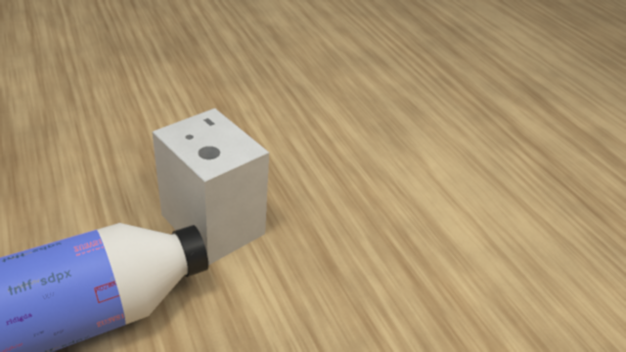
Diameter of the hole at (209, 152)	14 mm
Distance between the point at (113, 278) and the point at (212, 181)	78 mm
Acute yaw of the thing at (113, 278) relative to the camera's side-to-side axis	30 degrees
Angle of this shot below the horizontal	40 degrees
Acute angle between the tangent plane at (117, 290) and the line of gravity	32 degrees
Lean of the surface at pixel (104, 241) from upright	86 degrees
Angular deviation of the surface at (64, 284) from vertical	57 degrees
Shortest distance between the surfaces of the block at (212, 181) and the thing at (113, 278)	6 mm
